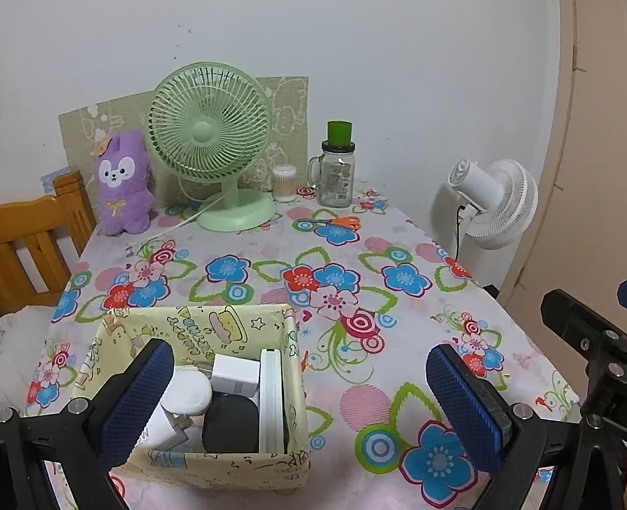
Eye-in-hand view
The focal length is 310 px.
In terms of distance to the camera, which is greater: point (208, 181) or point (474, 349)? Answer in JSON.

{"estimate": "point (208, 181)"}

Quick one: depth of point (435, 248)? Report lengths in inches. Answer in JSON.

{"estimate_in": 21.8}

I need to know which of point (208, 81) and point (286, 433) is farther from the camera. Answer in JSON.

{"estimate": "point (208, 81)"}

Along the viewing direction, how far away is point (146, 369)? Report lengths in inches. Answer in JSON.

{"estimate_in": 3.4}

